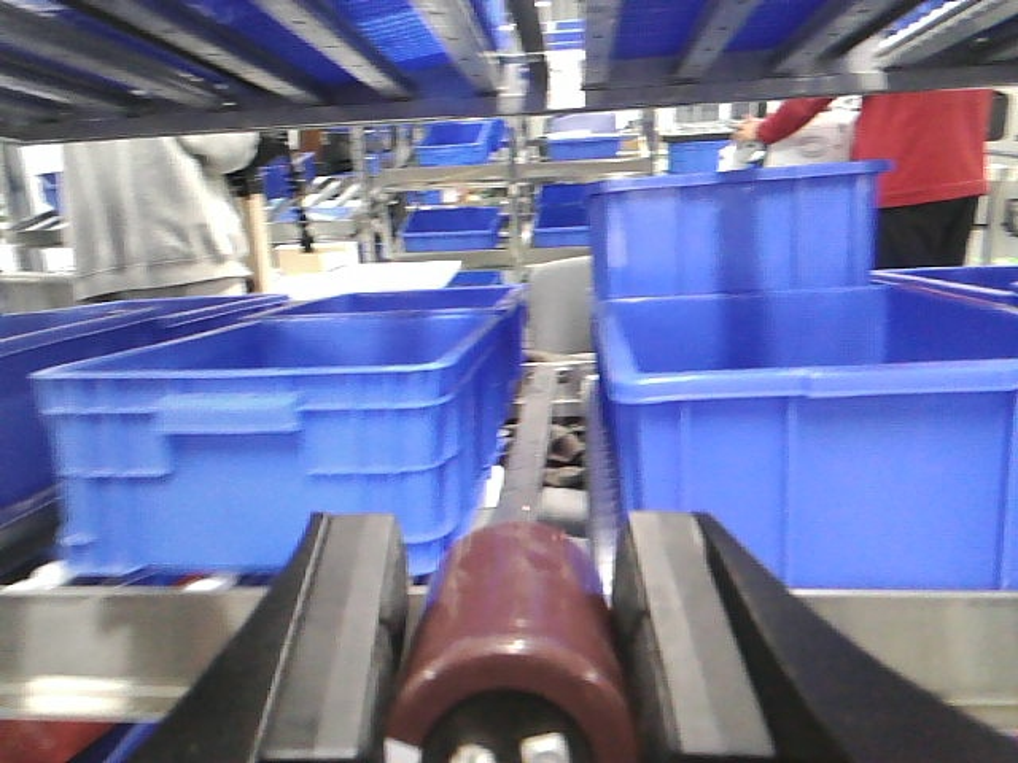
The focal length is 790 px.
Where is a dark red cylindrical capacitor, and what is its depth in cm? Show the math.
Location: (519, 636)
Edge pixels: (412, 642), (613, 642)
Span in the image = 613 - 412 = 201 px
Physical span ≈ 2.6 cm
Depth = focal length × physical span / span in the image = 790 × 2.6 / 201 = 10.2 cm
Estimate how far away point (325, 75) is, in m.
1.063
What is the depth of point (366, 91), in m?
1.121
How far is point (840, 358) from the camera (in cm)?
87.5
